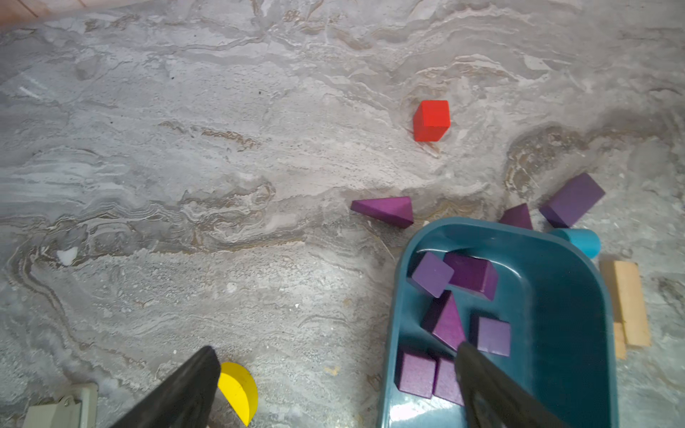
- vertical offset of the yellow half-disc at pixel <236, 382> from the tool axis in the gripper frame?
[A] down: 123 millimeters
[B] up: 123 millimeters
- A
- Please estimate how far the teal storage bin at pixel <553, 302> lies ahead of the gripper tips along its pointing axis.
[A] 211 millimeters
[B] 100 millimeters
- B
- distance from camera to the blue cylinder at pixel <583, 238>?
[A] 399 millimeters
[B] 228 millimeters
- B
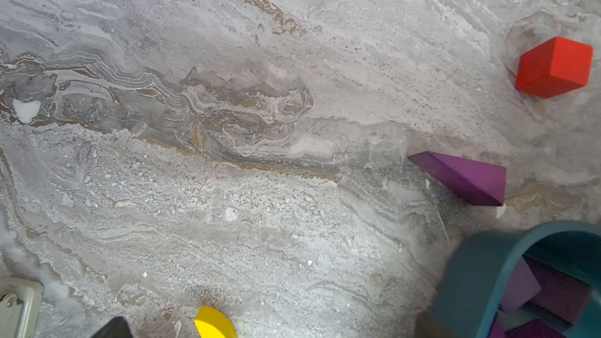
- Please estimate how far the small purple brick at pixel <476, 179> lies ahead of the gripper tips along its pointing axis.
[A] 185 millimeters
[B] 110 millimeters
- B
- distance from camera to the teal storage bin at pixel <558, 249>?
[A] 201 millimeters
[B] 137 millimeters
[C] 295 millimeters
[D] 93 millimeters
- A
